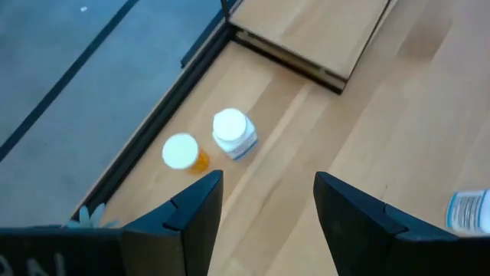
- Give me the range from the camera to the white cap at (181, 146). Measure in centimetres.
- That's 30.1 cm.
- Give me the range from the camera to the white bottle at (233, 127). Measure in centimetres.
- That's 28.3 cm.
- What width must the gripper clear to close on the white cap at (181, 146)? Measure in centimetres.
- Best guess: 4.5 cm.
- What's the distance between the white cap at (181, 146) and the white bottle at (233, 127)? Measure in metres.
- My estimate is 0.071 m.
